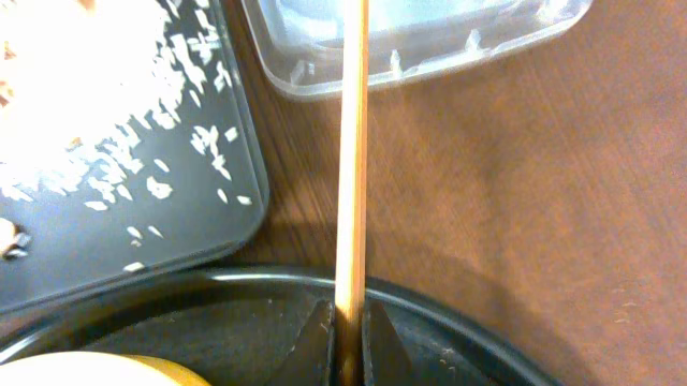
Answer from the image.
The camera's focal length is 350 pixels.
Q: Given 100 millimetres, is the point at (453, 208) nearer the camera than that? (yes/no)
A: No
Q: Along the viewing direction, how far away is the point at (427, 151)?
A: 187 millimetres
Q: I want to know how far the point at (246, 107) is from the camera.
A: 182 millimetres
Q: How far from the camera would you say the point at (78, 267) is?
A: 162 millimetres
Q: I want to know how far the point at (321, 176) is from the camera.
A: 180 millimetres
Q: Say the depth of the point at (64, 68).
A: 178 millimetres
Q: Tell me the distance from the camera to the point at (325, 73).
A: 187 millimetres
